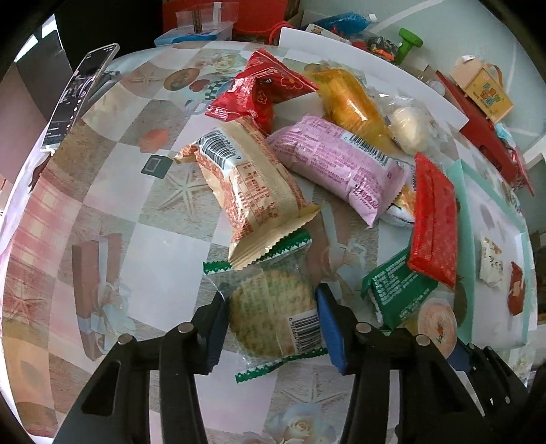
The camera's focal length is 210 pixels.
How far does the spot at pixel <433, 183> sit from the spot at pixel <379, 107>? (Unit: centimeters)
10 cm
How far does the spot at pixel <272, 222> sit from the spot at pixel <397, 300>? (Unit: centimeters)
10 cm
How far does the spot at pixel <278, 240> sit from the spot at pixel <154, 360>? (Unit: centimeters)
9 cm
Distance of the spot at pixel <272, 222> from the lens? (Unit: centimeters)
11 cm
Which is farther out, the spot at pixel <154, 360> or the spot at pixel <397, 300>?
the spot at pixel <397, 300>
Which is nearest the camera out of the spot at pixel <152, 210> and the spot at pixel <379, 107>?
the spot at pixel <152, 210>
How much greater is the camera distance to the spot at pixel <433, 183> than to the spot at pixel <278, 240>? (Unit: centimeters)
3 cm
